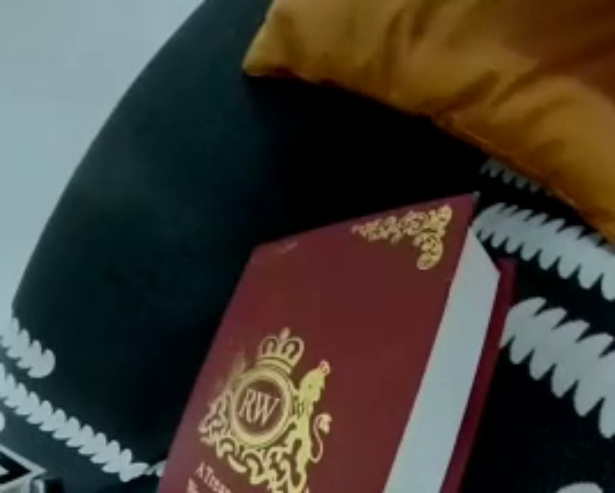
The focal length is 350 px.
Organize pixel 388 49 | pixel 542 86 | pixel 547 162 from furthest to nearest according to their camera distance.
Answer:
pixel 388 49
pixel 547 162
pixel 542 86

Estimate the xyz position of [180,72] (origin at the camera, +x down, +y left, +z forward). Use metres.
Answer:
(-0.163, 0.115, 0.322)

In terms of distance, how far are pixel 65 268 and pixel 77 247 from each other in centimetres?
2.5

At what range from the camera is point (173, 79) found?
0.323 metres

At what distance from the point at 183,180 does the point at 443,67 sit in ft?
0.743

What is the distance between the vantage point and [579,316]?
179mm

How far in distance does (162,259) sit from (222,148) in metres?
0.112

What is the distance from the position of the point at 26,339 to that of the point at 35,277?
2.71 inches

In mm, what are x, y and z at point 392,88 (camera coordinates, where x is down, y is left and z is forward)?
(-102, -51, 223)

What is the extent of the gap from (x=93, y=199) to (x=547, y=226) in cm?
39.8

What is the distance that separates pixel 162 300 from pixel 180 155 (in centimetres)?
13.2

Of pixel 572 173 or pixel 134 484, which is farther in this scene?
pixel 134 484

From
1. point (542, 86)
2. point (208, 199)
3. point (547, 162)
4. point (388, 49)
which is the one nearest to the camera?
point (542, 86)

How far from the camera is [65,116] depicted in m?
0.335

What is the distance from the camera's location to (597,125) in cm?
13.8

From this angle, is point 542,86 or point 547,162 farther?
point 547,162

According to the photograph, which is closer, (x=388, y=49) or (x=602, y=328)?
(x=602, y=328)

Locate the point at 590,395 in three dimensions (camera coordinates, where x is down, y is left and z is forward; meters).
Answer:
(0.071, -0.156, 0.143)

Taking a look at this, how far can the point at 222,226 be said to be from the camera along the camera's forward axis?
32.3 cm

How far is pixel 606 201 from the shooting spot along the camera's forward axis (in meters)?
0.152

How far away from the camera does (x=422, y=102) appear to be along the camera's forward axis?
0.213 m

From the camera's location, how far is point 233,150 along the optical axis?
31.7 cm

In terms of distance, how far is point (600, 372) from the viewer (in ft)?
0.485
